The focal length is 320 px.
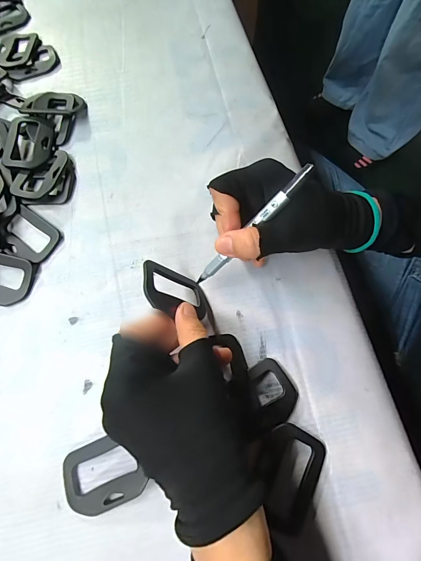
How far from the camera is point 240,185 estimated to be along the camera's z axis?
0.222 metres

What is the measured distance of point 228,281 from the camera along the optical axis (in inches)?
10.76

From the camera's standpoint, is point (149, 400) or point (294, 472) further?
point (294, 472)

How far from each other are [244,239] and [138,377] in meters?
0.107

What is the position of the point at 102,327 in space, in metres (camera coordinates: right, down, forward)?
(-0.088, 0.036, 0.267)

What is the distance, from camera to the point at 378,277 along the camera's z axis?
1.402 ft

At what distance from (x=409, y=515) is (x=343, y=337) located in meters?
0.116

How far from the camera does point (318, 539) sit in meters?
0.233

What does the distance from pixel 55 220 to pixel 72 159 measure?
67mm

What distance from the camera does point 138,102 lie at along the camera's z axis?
323mm

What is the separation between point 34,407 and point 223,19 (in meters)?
0.447

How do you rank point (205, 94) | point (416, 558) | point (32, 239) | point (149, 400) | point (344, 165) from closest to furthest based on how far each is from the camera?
point (149, 400) → point (416, 558) → point (32, 239) → point (205, 94) → point (344, 165)

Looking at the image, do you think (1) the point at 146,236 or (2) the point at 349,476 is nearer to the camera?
(2) the point at 349,476

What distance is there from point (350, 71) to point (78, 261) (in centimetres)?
115.4

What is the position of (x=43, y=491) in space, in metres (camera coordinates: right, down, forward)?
(-0.116, 0.143, 0.243)

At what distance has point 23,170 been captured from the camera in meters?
0.291

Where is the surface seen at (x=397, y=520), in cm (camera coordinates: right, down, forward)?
(12.4, 15.6, 23.2)

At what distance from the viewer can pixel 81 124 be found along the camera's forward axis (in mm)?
311

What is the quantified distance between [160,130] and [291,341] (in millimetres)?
240

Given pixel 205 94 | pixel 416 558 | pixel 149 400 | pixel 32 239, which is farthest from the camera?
pixel 205 94

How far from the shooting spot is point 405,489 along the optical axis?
23.6 centimetres

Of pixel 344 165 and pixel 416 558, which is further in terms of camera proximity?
pixel 344 165

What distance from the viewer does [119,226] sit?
0.941ft
